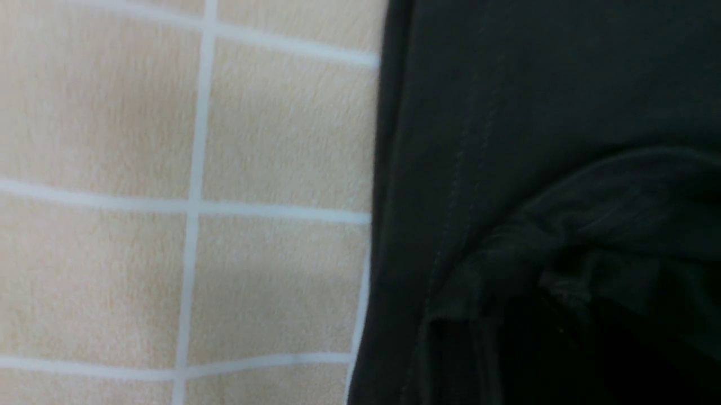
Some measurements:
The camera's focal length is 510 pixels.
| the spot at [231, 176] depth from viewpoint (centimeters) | 12 |
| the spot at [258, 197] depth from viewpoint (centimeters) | 12 |
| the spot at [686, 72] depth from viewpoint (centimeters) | 14 |
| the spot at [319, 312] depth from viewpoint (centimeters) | 13 |
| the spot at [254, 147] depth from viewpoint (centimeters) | 12 |
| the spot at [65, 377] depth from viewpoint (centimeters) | 12 |
